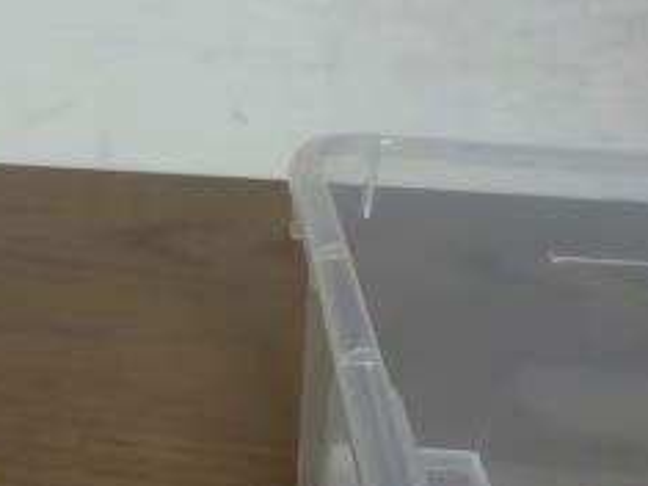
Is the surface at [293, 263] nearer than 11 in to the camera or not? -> nope
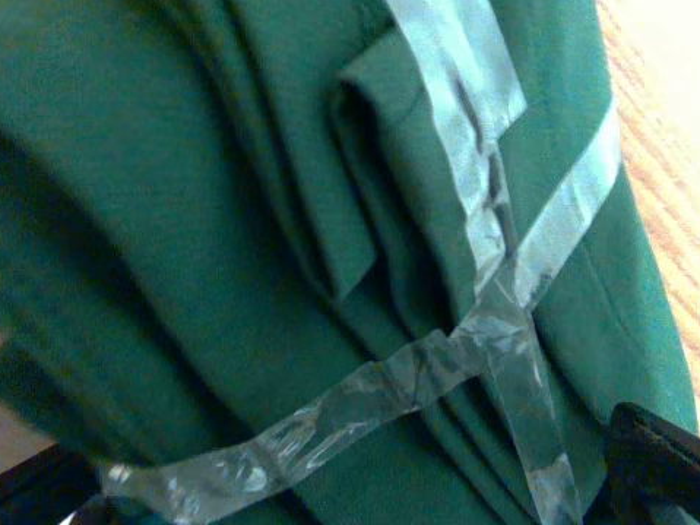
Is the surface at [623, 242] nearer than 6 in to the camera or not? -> yep
